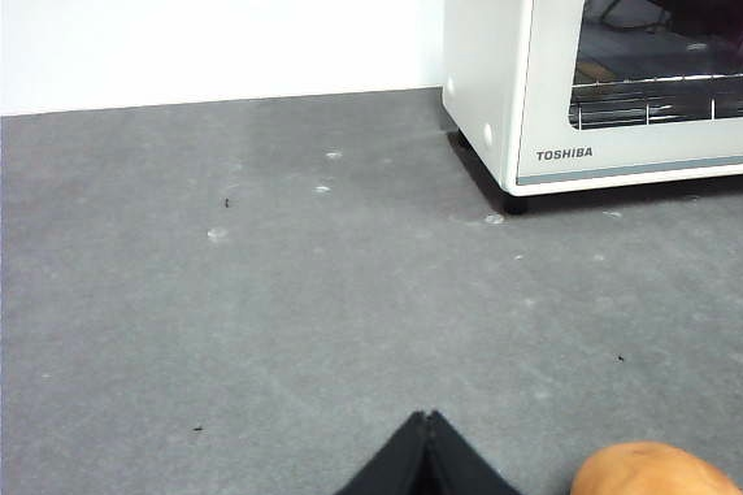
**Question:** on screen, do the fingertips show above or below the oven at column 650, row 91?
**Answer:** Below.

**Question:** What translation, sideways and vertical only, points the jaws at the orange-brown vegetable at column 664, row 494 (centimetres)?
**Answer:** Right 7.2cm, then down 4.5cm.

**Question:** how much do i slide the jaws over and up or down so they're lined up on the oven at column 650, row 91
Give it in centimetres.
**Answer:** Right 15.0cm, then up 7.1cm.

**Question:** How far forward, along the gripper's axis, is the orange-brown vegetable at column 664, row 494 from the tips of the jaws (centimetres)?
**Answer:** 4.6cm.

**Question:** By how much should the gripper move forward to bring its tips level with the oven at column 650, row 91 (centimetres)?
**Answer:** 32.0cm.

